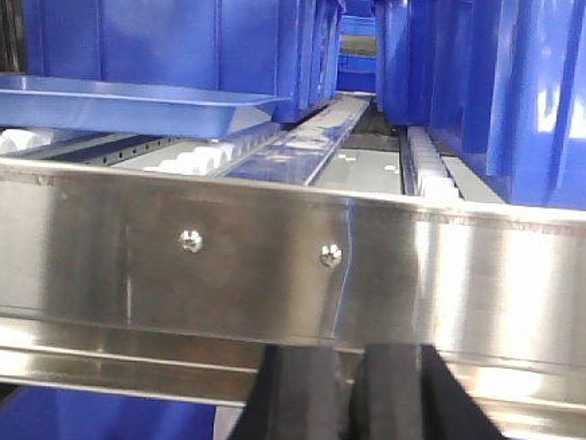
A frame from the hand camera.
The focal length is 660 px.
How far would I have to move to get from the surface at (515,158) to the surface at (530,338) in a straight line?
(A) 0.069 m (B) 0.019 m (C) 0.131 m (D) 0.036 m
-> (C)
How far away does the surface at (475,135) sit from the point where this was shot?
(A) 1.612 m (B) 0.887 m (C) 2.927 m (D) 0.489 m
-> (D)
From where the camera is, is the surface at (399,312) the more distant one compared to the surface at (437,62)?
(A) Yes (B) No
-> (B)
